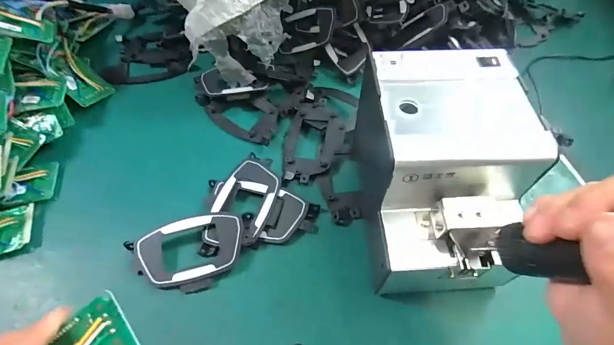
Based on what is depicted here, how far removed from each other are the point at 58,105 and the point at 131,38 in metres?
0.17

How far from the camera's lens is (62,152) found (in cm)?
41.5

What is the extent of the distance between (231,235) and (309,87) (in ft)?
0.76

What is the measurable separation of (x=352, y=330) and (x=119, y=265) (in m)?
0.23

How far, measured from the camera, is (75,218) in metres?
0.37

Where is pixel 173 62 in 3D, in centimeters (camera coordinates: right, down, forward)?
(-18.9, -15.7, 49.7)

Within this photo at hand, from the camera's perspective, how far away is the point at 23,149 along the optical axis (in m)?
0.39

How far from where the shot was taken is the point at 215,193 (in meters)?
0.38

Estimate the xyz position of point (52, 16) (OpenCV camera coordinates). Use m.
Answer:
(-0.339, -0.208, 0.475)

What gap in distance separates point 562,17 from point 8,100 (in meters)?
0.81

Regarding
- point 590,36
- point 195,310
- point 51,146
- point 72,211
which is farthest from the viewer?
point 590,36

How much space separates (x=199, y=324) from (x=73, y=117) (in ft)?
1.02

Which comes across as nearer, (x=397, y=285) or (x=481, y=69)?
(x=481, y=69)

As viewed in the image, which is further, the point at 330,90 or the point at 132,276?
the point at 330,90

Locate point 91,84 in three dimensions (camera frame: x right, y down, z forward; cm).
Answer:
(-28.2, -11.6, 46.6)

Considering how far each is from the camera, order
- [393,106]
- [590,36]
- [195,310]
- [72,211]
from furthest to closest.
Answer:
1. [590,36]
2. [72,211]
3. [195,310]
4. [393,106]

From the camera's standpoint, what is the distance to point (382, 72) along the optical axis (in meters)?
0.28

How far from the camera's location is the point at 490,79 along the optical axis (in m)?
0.28

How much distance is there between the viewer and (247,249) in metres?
0.35

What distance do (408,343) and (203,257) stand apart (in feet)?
0.68

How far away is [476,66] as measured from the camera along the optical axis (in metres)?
0.28

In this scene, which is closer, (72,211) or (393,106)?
(393,106)

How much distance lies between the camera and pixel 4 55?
0.40 metres
